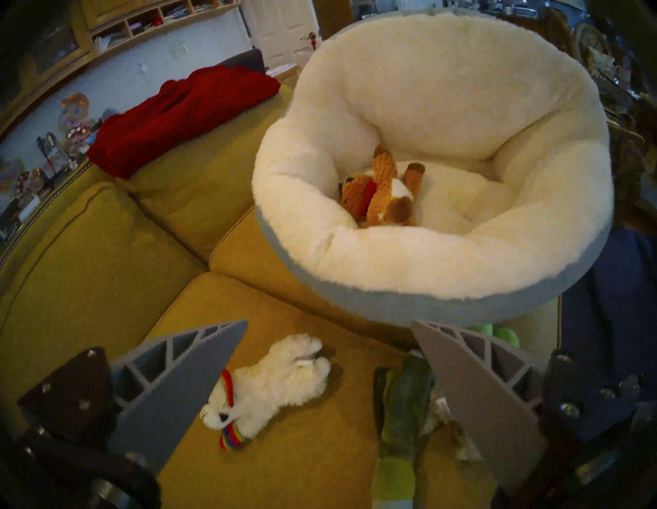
Is it the case that the lamb at column 273, row 387 is closer to the camera than the surface at column 458, row 411? Yes or no? -> no
What is the distance between the camera and the surface at column 482, row 186? Report lengths in inches. A rough figure will do. Reply in plain English. -> 14 inches.
what is distance of the surface at column 348, row 390 to the camera
Report lengths in inches. A rough figure will do. Reply in plain English. -> Its depth is about 12 inches.
What's the camera depth reading for the surface at column 141, row 256? Report lengths in inches. A rough figure will do. Reply in plain English. -> Roughly 19 inches from the viewpoint.
Is the surface at column 201, row 483 or the surface at column 476, row 400 the nearer one? Reply in plain English. -> It's the surface at column 476, row 400.
What's the camera depth reading for the surface at column 427, row 244? Report lengths in inches. A rough figure will do. Reply in plain English. -> The depth is 9 inches.
